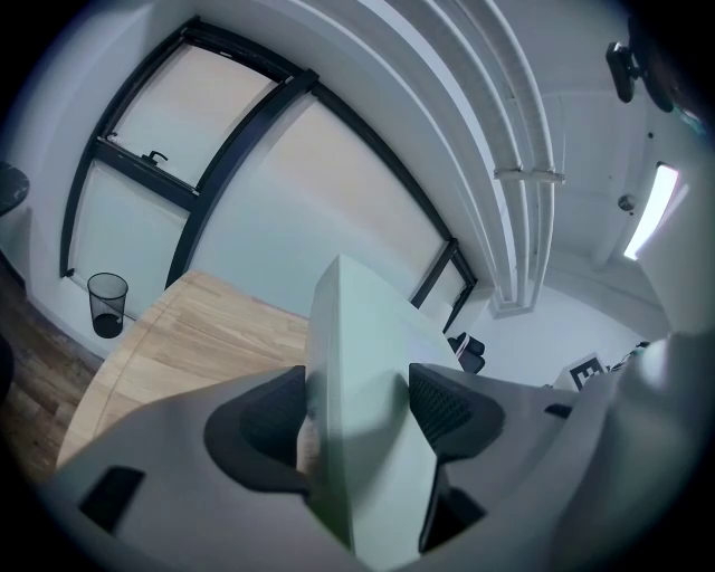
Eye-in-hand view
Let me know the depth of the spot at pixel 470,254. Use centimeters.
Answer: 150.6 cm.
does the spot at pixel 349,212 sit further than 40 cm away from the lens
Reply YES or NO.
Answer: YES.
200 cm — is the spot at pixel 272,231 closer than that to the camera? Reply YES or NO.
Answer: YES.
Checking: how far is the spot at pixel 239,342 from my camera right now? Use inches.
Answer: 12.6 in.
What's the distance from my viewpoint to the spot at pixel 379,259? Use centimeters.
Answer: 120.1 cm.
